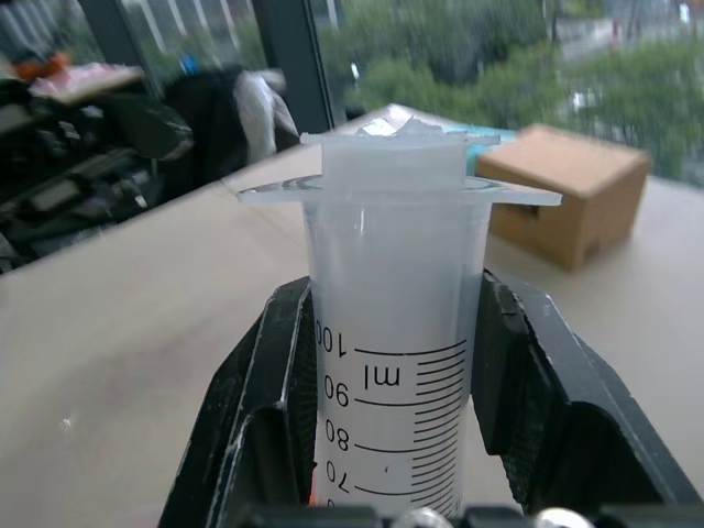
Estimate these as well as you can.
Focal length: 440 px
Find the depth of the surface at (x=352, y=469). Tell me briefly. -> Depth: 9.0 cm.
How far off is the surface at (x=255, y=190) from whoever took this picture? Tell me briefly. -> It's roughly 8.6 cm from the lens.
How much distance separates the camera from the surface at (x=307, y=479)? Tell me briefly. -> Looks like 7.1 cm.
depth of the surface at (x=483, y=351)
Tell me briefly. -> It's 8.2 cm away.
closest to cam between the surface at (x=370, y=482) and the surface at (x=591, y=356)? Tell me briefly. -> I'd say the surface at (x=591, y=356).
